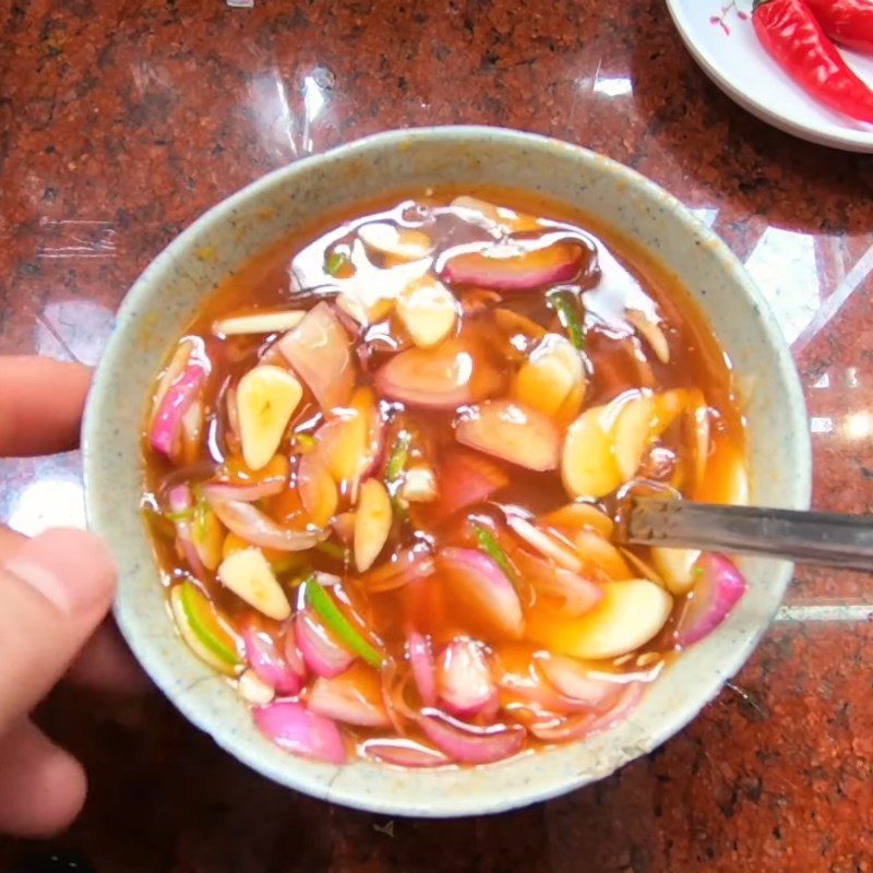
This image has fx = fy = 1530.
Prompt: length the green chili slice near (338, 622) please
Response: 18 millimeters

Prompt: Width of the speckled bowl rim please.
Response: 110 millimeters

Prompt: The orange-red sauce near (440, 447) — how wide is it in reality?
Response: 99 millimeters

